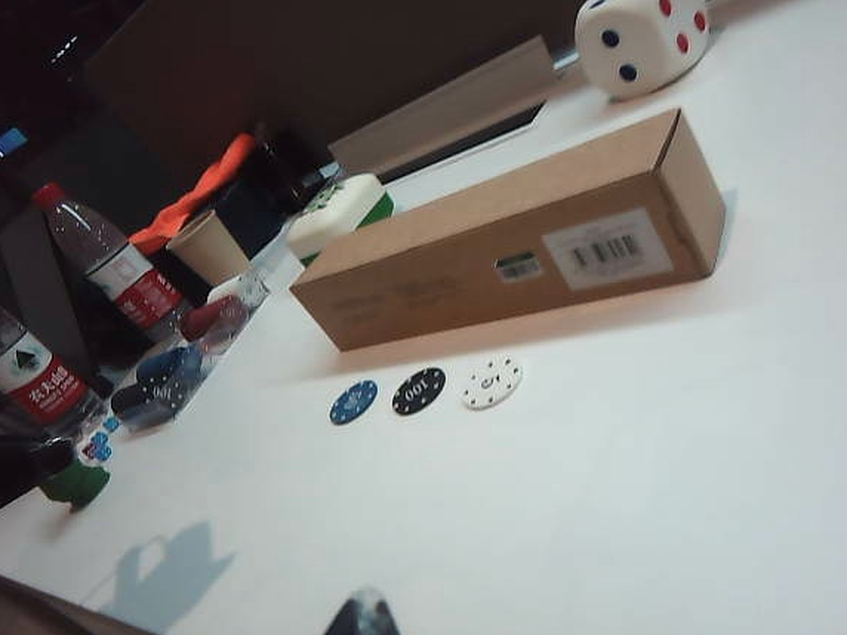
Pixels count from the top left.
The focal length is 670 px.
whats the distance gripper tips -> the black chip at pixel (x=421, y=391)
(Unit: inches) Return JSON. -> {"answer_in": 12.5}
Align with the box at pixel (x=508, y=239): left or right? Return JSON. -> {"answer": "right"}
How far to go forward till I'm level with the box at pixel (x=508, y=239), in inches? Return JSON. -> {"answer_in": 11.5}
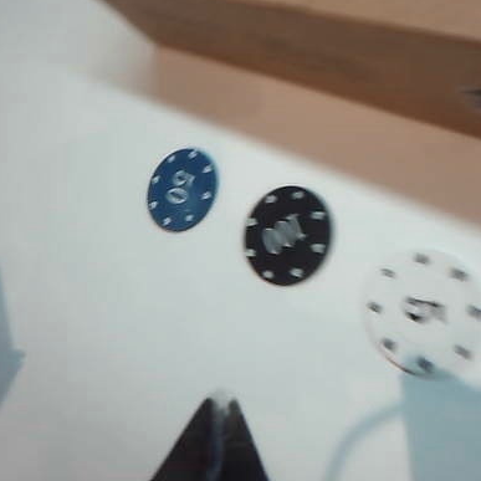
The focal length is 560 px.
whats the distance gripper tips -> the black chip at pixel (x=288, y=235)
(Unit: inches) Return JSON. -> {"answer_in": 4.8}
